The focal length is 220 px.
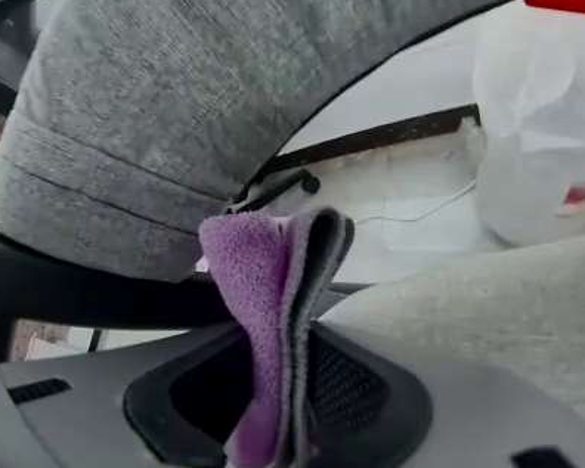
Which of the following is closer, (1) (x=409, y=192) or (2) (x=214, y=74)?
(2) (x=214, y=74)

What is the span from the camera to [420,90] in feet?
1.667

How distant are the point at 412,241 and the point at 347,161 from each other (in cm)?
40.8

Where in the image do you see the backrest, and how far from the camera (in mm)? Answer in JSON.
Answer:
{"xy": [318, 18], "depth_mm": 67}

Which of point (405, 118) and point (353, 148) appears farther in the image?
point (353, 148)

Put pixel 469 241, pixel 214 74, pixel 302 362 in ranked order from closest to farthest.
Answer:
1. pixel 214 74
2. pixel 302 362
3. pixel 469 241

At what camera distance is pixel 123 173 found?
77mm

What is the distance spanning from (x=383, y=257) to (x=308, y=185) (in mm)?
407

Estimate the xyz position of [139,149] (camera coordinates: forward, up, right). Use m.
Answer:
(0.076, 0.034, -0.063)

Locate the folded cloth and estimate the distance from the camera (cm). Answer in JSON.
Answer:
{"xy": [271, 331], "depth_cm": 9.1}

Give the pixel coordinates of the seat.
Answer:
[570,331]

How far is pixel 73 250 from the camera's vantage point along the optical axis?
76mm

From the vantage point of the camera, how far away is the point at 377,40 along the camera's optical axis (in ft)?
0.251

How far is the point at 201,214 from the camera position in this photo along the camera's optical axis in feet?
0.344

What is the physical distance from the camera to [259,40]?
70 millimetres

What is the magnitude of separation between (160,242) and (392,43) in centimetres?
14.7

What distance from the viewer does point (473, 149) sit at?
0.430 m

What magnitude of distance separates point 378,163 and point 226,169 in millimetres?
756

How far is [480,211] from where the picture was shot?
48.2cm

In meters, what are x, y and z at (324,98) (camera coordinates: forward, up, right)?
(0.100, 0.068, 0.017)
